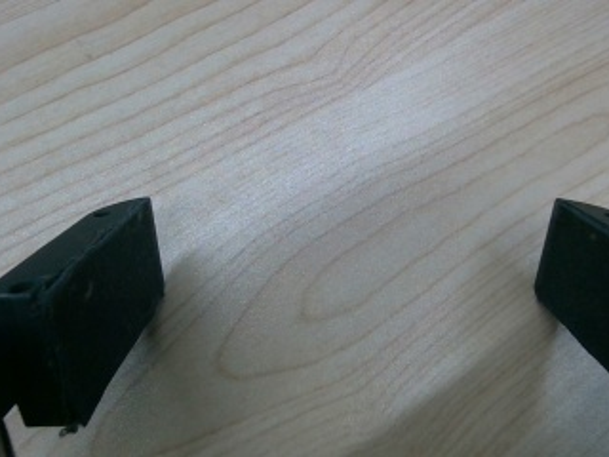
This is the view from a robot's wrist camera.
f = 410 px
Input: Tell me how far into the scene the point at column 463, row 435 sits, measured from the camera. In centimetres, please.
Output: ~8.6 cm
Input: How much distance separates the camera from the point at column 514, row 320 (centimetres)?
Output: ~9.4 cm
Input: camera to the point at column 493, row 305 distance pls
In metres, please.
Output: ~0.096 m
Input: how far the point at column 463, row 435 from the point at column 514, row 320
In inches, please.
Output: ~1.1 in
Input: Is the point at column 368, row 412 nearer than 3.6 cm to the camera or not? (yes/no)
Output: no
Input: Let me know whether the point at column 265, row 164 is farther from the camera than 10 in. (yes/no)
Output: no
